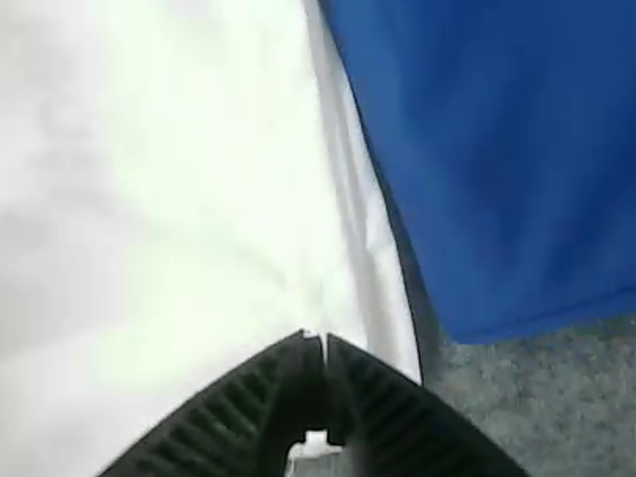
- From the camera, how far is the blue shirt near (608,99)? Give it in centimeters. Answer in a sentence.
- In this image, the depth of the blue shirt near (608,99) is roughly 16.4 cm.
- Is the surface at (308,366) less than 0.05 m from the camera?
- Nope
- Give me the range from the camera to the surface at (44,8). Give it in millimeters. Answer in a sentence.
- Measured from the camera, the surface at (44,8) is 203 mm away.
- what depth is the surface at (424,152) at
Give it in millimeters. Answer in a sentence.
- Relative to the camera, the surface at (424,152) sits at a depth of 171 mm.
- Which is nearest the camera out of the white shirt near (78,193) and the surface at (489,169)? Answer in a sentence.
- Of the two, the white shirt near (78,193) and the surface at (489,169), the one nearest the camera is the surface at (489,169).
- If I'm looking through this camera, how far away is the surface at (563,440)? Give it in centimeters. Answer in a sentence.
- The distance between the lens and the surface at (563,440) is 19.5 cm.
